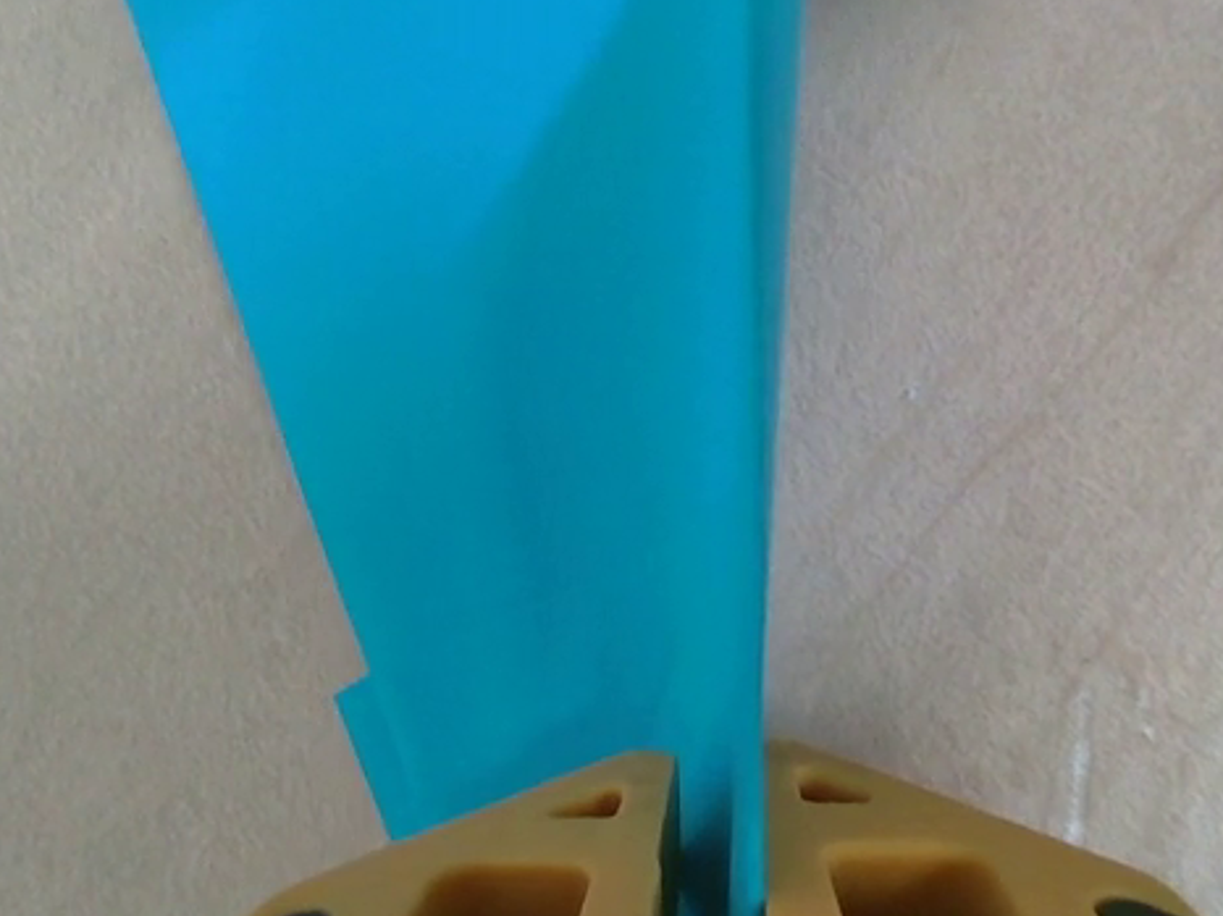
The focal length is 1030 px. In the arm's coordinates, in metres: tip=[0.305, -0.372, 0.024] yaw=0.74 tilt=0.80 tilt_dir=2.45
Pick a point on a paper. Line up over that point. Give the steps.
Paper: at (476, 66)
Where the gripper would land: (704, 786)
Gap right in the image ≈ -0.028 m
Gap up in the image ≈ 0.082 m
Image right, in the arm's axes = (cos(yaw), sin(yaw)) = (cos(0.74), sin(0.74)) = (0.738, 0.674)
Image up, in the arm's axes = (-sin(yaw), cos(yaw)) = (-0.674, 0.738)
Move = gap right · image right + gap up · image up = -0.028 · (0.738, 0.674) + 0.082 · (-0.674, 0.738) = (-0.076, 0.042) m
Goal = tip + move = (0.305, -0.372) + (-0.076, 0.042) = (0.229, -0.330) m
Length of the move = √((-0.076)² + 0.042²) = 0.087 m
Lined up before moving (within 0.02 m)? 0.087 ≥ 0.02, so no
